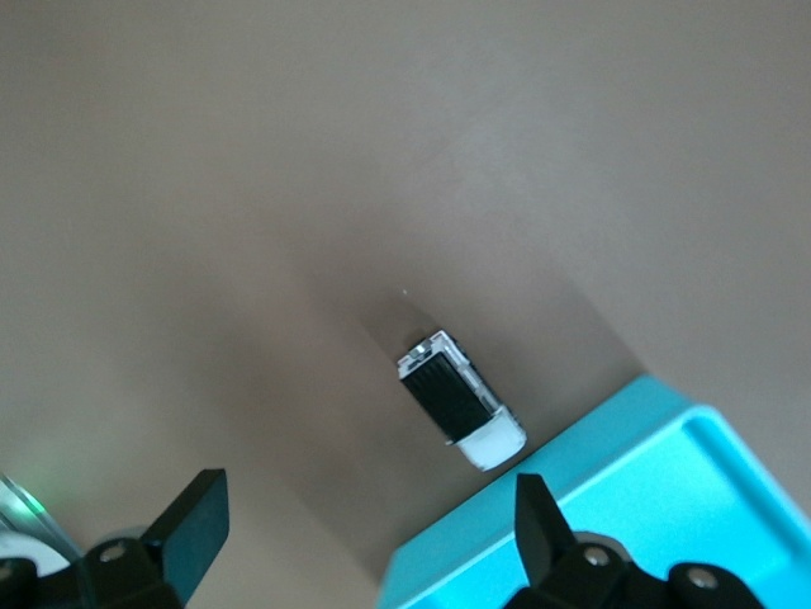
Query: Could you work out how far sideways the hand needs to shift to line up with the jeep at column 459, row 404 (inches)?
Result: Right 2.1in
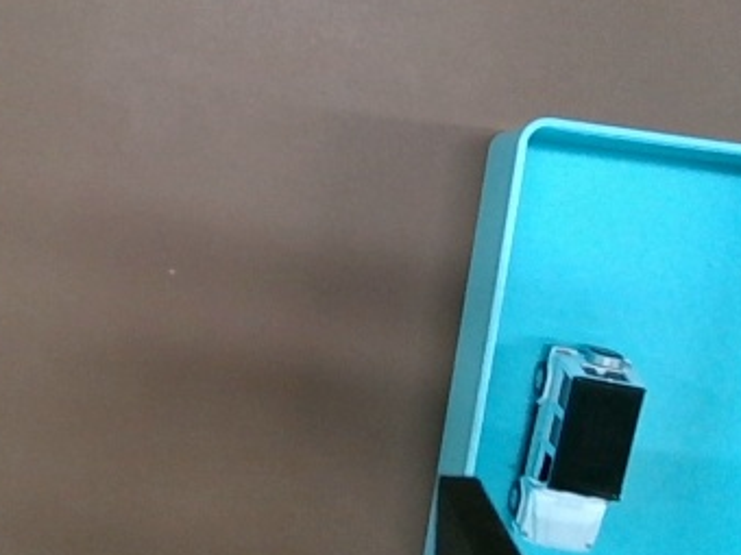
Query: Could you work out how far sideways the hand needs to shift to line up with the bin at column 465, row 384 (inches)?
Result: Right 5.4in
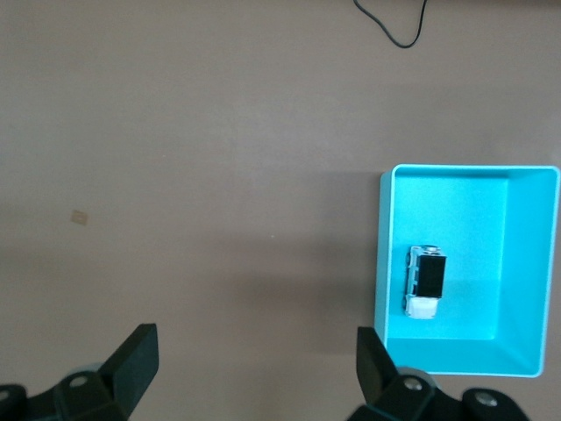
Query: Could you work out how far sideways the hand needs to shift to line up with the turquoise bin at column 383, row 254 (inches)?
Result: Right 6.9in
